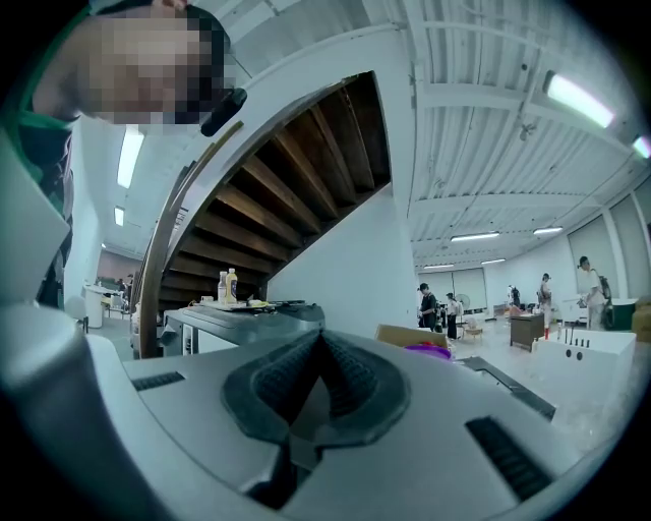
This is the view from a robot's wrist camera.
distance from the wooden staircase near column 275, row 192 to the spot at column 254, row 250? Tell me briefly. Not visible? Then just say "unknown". It comes to 27.5 inches.
